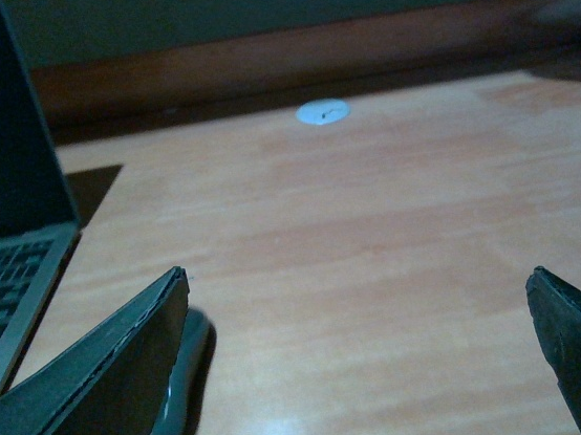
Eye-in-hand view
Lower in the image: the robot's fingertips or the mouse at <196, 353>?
The mouse at <196, 353>.
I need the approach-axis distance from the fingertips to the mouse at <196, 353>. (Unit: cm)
Roughly 8.0cm.
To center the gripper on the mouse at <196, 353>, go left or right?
Left.
